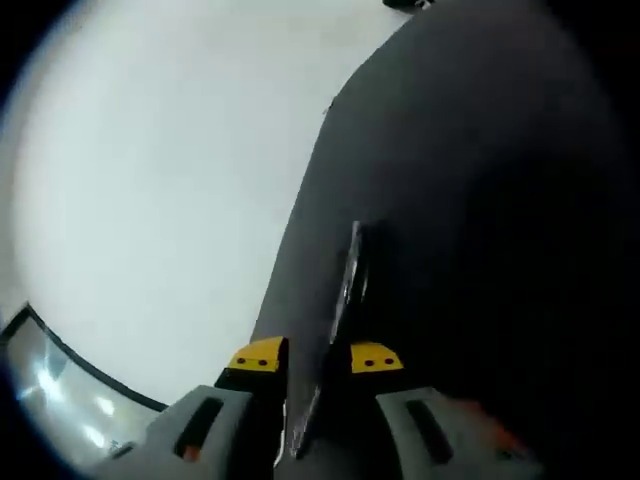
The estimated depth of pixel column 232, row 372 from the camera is 7.1 centimeters.
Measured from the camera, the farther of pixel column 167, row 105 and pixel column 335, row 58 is pixel column 335, row 58.
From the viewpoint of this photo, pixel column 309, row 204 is 35.1 centimeters away.
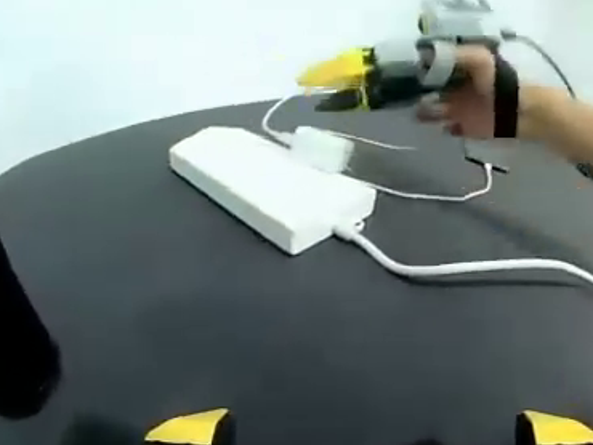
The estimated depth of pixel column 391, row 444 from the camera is 12.8 centimeters.
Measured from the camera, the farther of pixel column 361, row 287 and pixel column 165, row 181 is pixel column 165, row 181.
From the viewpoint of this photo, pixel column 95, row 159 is 39.1 centimeters away.
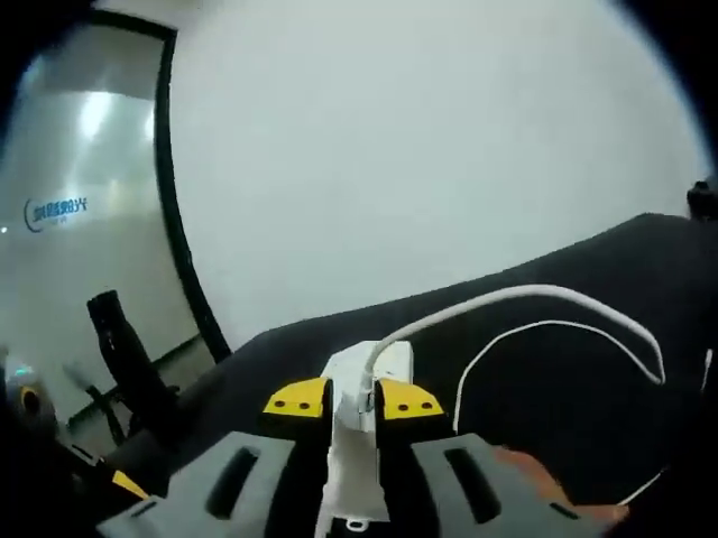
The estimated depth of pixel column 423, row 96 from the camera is 37.9 centimeters.
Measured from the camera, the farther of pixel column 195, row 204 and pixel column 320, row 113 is pixel column 195, row 204.
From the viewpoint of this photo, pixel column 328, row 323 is 50.2 centimeters away.
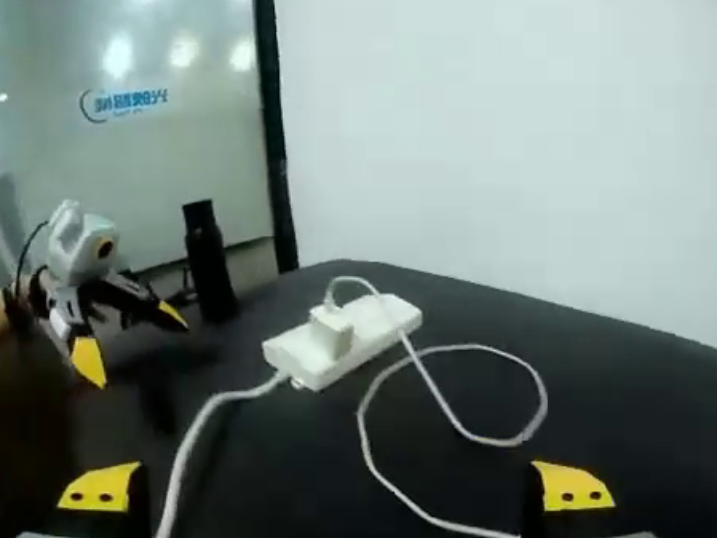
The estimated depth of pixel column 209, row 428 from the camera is 28.1 centimeters.
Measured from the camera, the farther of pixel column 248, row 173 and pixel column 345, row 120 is pixel column 248, row 173.
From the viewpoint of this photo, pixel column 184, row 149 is 79.2 centimeters away.
